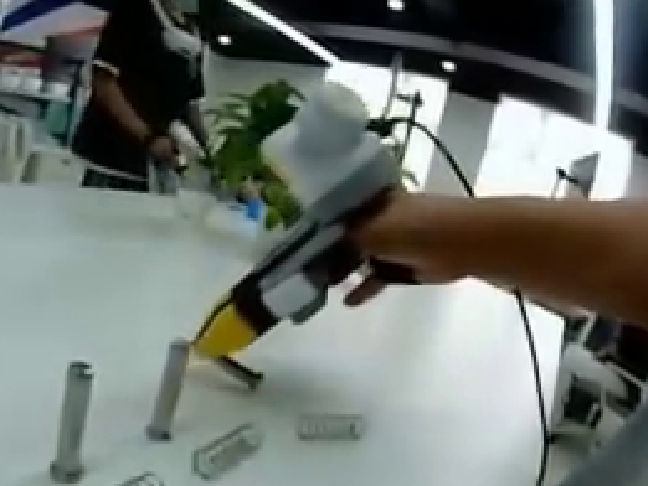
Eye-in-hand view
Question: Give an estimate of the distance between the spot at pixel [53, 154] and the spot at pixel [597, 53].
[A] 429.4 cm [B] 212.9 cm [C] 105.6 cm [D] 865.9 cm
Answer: A

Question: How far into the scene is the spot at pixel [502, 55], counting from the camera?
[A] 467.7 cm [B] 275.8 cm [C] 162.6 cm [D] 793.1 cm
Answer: A

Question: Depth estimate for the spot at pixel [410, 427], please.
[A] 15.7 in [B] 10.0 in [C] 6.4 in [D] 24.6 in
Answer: A

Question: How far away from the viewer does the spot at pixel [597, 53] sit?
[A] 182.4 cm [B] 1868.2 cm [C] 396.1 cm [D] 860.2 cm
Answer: C

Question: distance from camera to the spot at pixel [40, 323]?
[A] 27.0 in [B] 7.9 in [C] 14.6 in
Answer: C

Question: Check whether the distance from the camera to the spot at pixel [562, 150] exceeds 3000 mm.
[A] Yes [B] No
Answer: A

